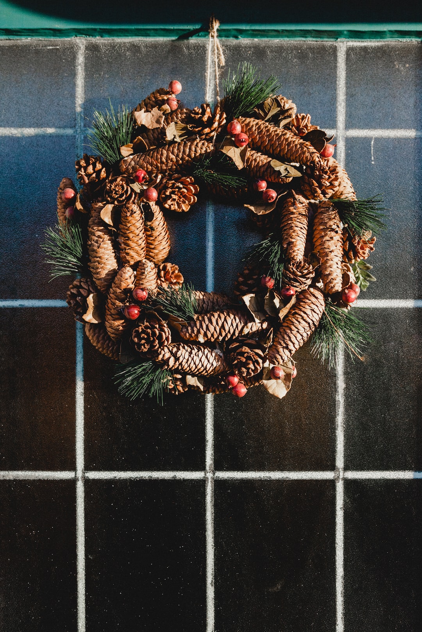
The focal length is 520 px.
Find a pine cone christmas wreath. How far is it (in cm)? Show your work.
Location: (270, 271)
Endpoints: (58, 195), (367, 286)
Span in pixels = √((367 − 58)² + (286 − 195)²) = 322 px
Physical span ≈ 35.5 cm
Depth = focal length × physical span ÷ span in pixels = 520 × 35.5 ÷ 322 = 57.3 cm
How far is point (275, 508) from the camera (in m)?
0.662
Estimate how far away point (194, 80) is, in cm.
65.0
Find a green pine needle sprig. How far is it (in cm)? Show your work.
Location: (339, 335)
Endpoints: (321, 360), (353, 314)
Span in pixels = √((353 − 321)² + (360 − 314)²) = 56 px
Physical span ≈ 6.5 cm
Depth = focal length × physical span ÷ span in pixels = 520 × 6.5 ÷ 56 = 60.4 cm
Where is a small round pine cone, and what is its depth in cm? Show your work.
Location: (79, 297)
Endpoints: (76, 320), (83, 279)
Span in pixels = √((83 − 76)² + (320 − 279)²) = 42 px
Physical span ≈ 4.6 cm
Depth = focal length × physical span ÷ span in pixels = 520 × 4.6 ÷ 42 = 57.0 cm
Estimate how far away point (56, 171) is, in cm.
66.2
